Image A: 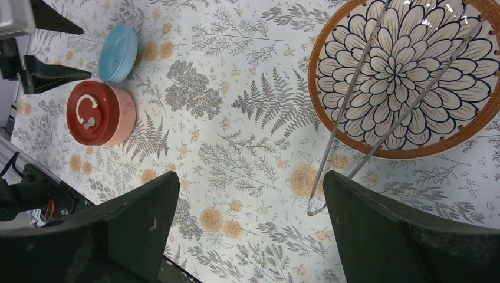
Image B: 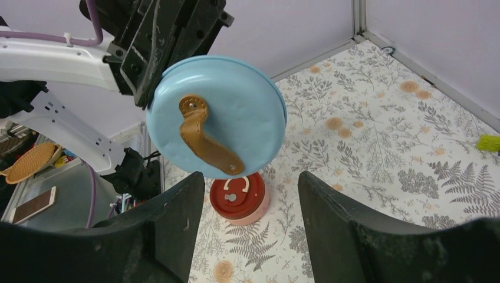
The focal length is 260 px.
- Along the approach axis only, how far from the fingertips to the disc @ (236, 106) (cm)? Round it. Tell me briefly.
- Looks like 5 cm.
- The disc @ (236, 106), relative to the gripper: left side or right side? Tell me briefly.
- left
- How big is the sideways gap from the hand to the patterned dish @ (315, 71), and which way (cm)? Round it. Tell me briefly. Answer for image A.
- Probably 8 cm to the right.
